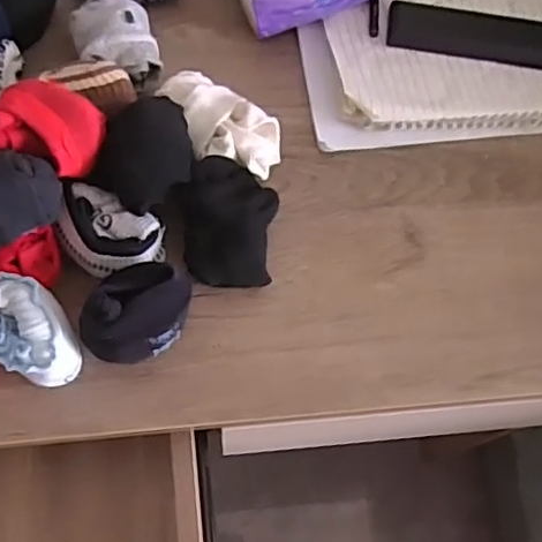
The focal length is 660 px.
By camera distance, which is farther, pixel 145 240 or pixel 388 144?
pixel 388 144

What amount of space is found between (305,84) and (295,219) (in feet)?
0.395

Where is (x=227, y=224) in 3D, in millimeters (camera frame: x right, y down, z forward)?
(-30, -31, 455)

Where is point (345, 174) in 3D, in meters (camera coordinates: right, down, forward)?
(0.057, -0.074, 0.524)

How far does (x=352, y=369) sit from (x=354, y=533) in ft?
2.125

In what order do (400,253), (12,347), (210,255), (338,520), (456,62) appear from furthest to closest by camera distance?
(338,520) → (456,62) → (400,253) → (210,255) → (12,347)

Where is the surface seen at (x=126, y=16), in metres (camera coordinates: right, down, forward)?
(-0.107, -0.187, 0.504)

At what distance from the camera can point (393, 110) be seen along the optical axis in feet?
1.714

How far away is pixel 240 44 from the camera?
1.851 ft

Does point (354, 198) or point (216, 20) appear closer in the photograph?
point (354, 198)

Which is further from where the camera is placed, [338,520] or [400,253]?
[338,520]

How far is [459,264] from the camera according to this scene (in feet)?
1.647

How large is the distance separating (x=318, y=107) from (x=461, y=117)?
0.365ft

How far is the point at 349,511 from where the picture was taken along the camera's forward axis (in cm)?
102.4

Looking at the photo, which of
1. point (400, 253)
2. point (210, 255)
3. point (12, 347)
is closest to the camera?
point (12, 347)

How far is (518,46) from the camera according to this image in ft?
1.824

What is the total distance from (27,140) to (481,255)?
1.087 feet

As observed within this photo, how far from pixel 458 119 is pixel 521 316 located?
0.161 meters

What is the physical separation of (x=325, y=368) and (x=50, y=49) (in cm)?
33.1

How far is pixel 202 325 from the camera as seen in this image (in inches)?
18.47

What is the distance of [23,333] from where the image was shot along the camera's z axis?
411 mm

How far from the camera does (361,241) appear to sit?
504 mm

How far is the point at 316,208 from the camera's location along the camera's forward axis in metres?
0.512
